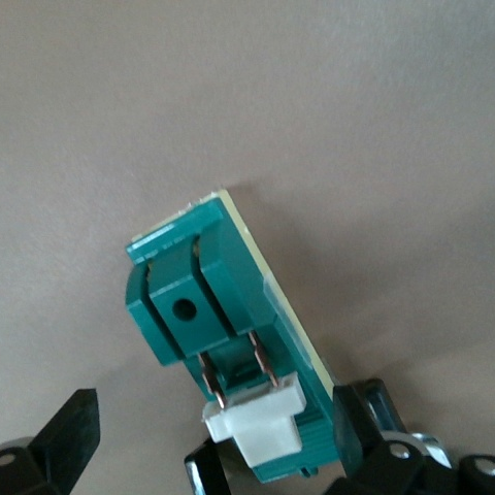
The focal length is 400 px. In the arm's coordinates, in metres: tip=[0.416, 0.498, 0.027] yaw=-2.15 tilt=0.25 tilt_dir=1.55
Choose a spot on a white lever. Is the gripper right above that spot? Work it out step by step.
White lever: pixel (258, 423)
Spot straight below the gripper: (216, 394)
Error right in the image: about 0.020 m
Error up in the image: about -0.003 m
Image right, in the arm's axes = (cos(yaw), sin(yaw)) = (cos(-2.15), sin(-2.15)) = (-0.547, -0.837)
Image up, in the arm's axes = (-sin(yaw), cos(yaw)) = (0.837, -0.547)
Move = error right * image right + error up * image up = 0.020 * (-0.547, -0.837) + (-0.003) * (0.837, -0.547) = (-0.013, -0.015) m
New position = tip + move = (0.416, 0.498) + (-0.013, -0.015) = (0.403, 0.483) m
Length of the move = sqrt((-0.013)^2 + (-0.015)^2) = 0.01985 m
Lined up (within 0.02 m)? 0.01985 < 0.02, so yes
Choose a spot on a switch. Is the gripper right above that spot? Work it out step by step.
Switch: pixel (221, 321)
Spot straight below the gripper: (216, 394)
Error right in the image: about 0.007 m
Error up in the image: about 0.040 m
Image right, in the arm's axes = (cos(yaw), sin(yaw)) = (cos(-2.15), sin(-2.15)) = (-0.547, -0.837)
Image up, in the arm's axes = (-sin(yaw), cos(yaw)) = (0.837, -0.547)
Move = error right * image right + error up * image up = 0.007 * (-0.547, -0.837) + 0.040 * (0.837, -0.547) = (0.030, -0.028) m
New position = tip + move = (0.416, 0.498) + (0.030, -0.028) = (0.446, 0.470) m
Length of the move = sqrt(0.030^2 + (-0.028)^2) = 0.041 m
Lined up (within 0.02 m)? 0.041 >= 0.02, so no
